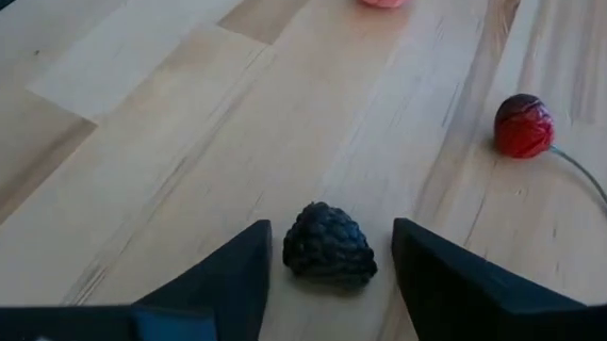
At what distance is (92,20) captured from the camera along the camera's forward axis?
0.165 meters

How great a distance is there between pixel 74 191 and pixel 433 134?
0.132 m

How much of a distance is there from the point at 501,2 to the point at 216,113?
0.149 m

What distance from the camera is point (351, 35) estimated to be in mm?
158

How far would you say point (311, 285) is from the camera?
10.4 cm

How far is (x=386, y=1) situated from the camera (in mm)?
158

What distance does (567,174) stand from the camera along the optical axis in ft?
0.401

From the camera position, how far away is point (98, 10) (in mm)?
169

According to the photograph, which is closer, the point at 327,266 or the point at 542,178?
the point at 327,266

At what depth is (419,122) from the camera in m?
0.134

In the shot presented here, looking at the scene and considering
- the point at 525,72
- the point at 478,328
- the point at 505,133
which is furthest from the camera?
the point at 525,72

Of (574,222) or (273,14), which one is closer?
(574,222)

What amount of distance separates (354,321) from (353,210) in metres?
0.035

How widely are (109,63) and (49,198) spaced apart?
0.065 m

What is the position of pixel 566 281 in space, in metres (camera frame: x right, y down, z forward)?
(0.080, 0.034, 0.103)

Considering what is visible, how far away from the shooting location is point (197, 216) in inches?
4.53

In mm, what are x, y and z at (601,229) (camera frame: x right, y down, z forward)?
(97, 19, 112)
